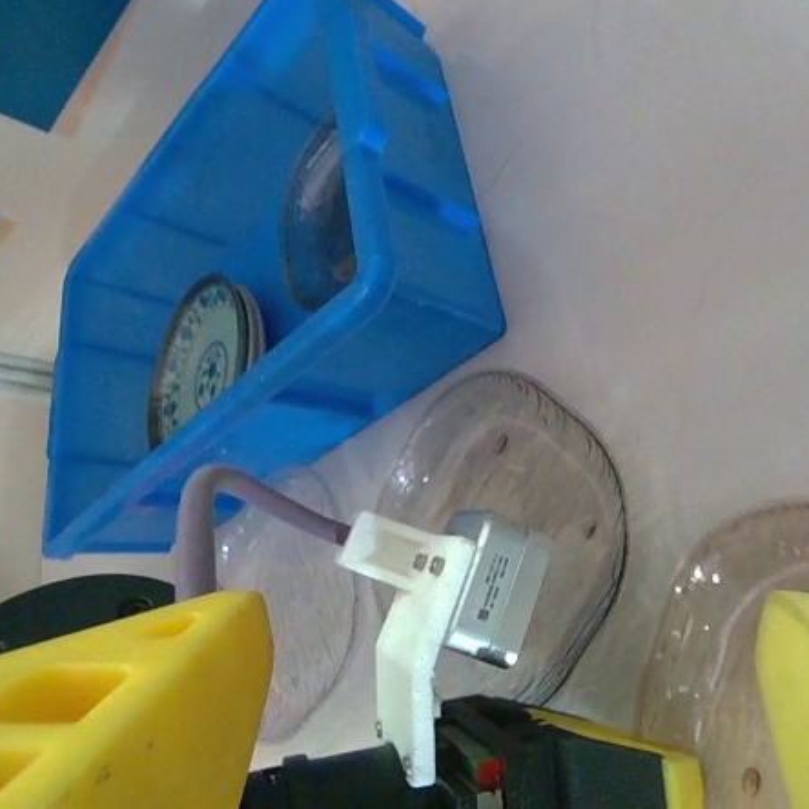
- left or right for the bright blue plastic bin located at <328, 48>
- left
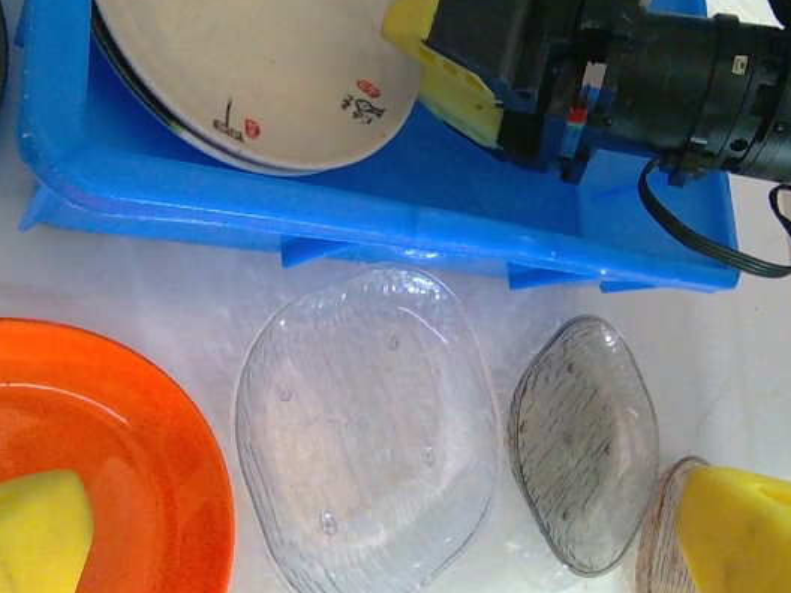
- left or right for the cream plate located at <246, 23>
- left
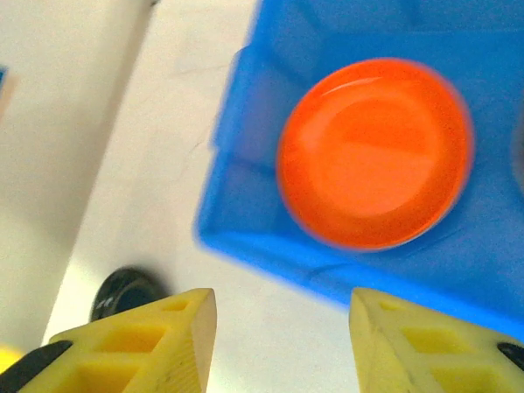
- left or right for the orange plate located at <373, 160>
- right
